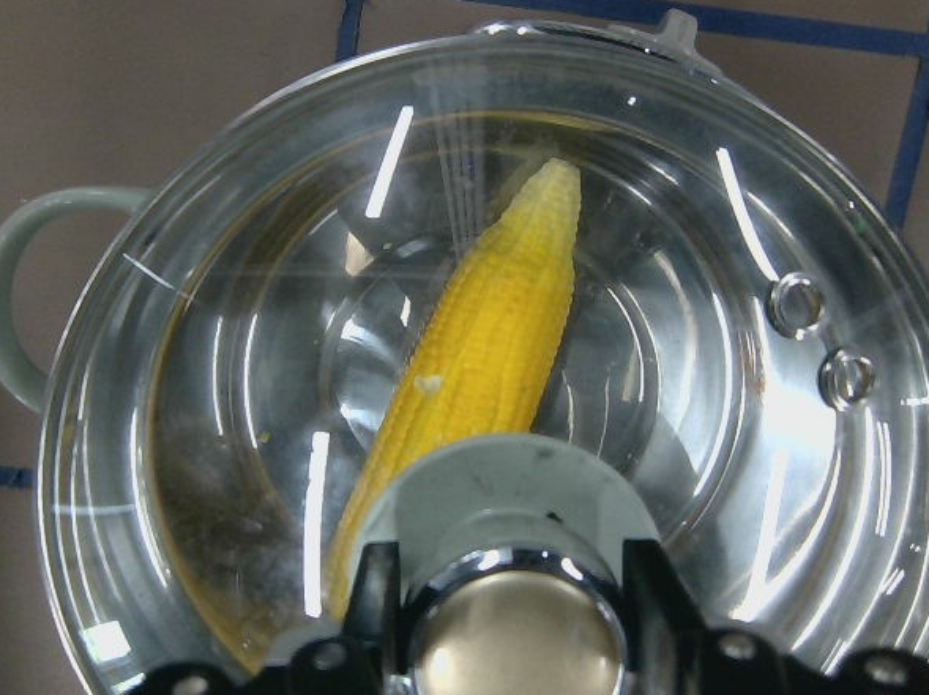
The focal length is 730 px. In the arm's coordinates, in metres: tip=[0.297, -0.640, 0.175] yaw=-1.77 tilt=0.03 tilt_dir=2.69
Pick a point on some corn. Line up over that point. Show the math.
Corn: at (475, 379)
Where the gripper would land: (509, 580)
Error right in the picture ≈ -0.005 m
Error up in the picture ≈ 0.026 m
Picture right, in the arm's axes = (cos(yaw), sin(yaw)) = (cos(-1.77), sin(-1.77)) = (-0.198, -0.980)
Picture up, in the arm's axes = (-sin(yaw), cos(yaw)) = (0.980, -0.198)
Move = error right × picture right + error up × picture up = -0.005 × (-0.198, -0.980) + 0.026 × (0.980, -0.198) = (0.026, 0.000) m
New position = tip + move = (0.297, -0.640) + (0.026, 0.000) = (0.323, -0.640) m
Distance to move = √(0.026² + 0.000²) = 0.026 m
Lined up already (within 0.02 m)? 0.026 ≥ 0.02, so no
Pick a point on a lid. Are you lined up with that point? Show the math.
Lid: at (756, 364)
Where the gripper would land: (509, 580)
Error right in the picture ≈ 0.091 m
Error up in the picture ≈ 0.025 m
Picture right, in the arm's axes = (cos(yaw), sin(yaw)) = (cos(-1.77), sin(-1.77)) = (-0.198, -0.980)
Picture up, in the arm's axes = (-sin(yaw), cos(yaw)) = (0.980, -0.198)
Move = error right × picture right + error up × picture up = 0.091 × (-0.198, -0.980) + 0.025 × (0.980, -0.198) = (0.006, -0.094) m
New position = tip + move = (0.297, -0.640) + (0.006, -0.094) = (0.303, -0.734) m
Distance to move = √(0.006² + (-0.094)²) = 0.094 m
Lined up (within 0.02 m)? 0.094 ≥ 0.02, so no
